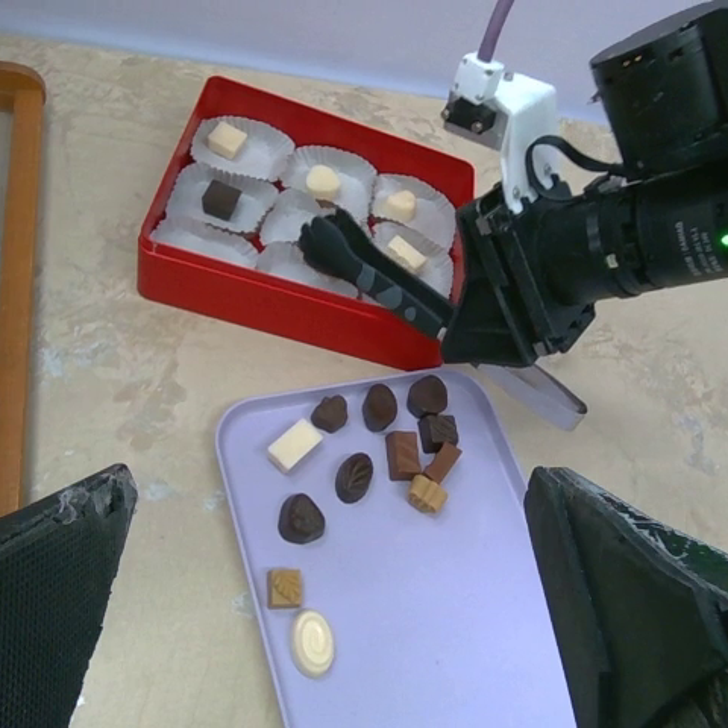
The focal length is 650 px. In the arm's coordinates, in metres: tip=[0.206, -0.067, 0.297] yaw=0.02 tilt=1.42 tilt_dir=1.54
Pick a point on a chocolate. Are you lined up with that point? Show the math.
Chocolate: pixel (299, 511)
Where the gripper would land if it went straight down: (219, 673)
Offset right in the image ≈ 0.037 m
Offset up in the image ≈ 0.096 m
Image right, in the arm's axes = (cos(yaw), sin(yaw)) = (cos(0.02), sin(0.02)) = (1.000, 0.020)
Image up, in the arm's axes = (-sin(yaw), cos(yaw)) = (-0.020, 1.000)
Move = offset right × image right + offset up × image up = 0.037 × (1.000, 0.020) + 0.096 × (-0.020, 1.000) = (0.035, 0.097) m
Target = tip + move = (0.206, -0.067) + (0.035, 0.097) = (0.241, 0.030) m
Length of the move = √(0.035² + 0.097²) = 0.103 m
Lined up (within 0.02 m)? 0.103 ≥ 0.02, so no
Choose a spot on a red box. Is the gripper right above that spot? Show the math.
Red box: pixel (187, 281)
Where the gripper would land if it went straight down: (219, 673)
Offset right in the image ≈ -0.060 m
Offset up in the image ≈ 0.250 m
Image right, in the arm's axes = (cos(yaw), sin(yaw)) = (cos(0.02), sin(0.02)) = (1.000, 0.020)
Image up, in the arm's axes = (-sin(yaw), cos(yaw)) = (-0.020, 1.000)
Move = offset right × image right + offset up × image up = -0.060 × (1.000, 0.020) + 0.250 × (-0.020, 1.000) = (-0.065, 0.249) m
Target = tip + move = (0.206, -0.067) + (-0.065, 0.249) = (0.141, 0.182) m
Length of the move = √((-0.065)² + 0.249²) = 0.257 m
Lined up (within 0.02 m)? 0.257 ≥ 0.02, so no
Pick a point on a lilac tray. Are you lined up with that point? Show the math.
Lilac tray: pixel (423, 587)
Where the gripper would land if it went straight down: (219, 673)
Offset right in the image ≈ 0.128 m
Offset up in the image ≈ 0.058 m
Image right, in the arm's axes = (cos(yaw), sin(yaw)) = (cos(0.02), sin(0.02)) = (1.000, 0.020)
Image up, in the arm's axes = (-sin(yaw), cos(yaw)) = (-0.020, 1.000)
Move = offset right × image right + offset up × image up = 0.128 × (1.000, 0.020) + 0.058 × (-0.020, 1.000) = (0.127, 0.061) m
Target = tip + move = (0.206, -0.067) + (0.127, 0.061) = (0.333, -0.006) m
Length of the move = √(0.127² + 0.061²) = 0.141 m
Lined up (within 0.02 m)? 0.141 ≥ 0.02, so no
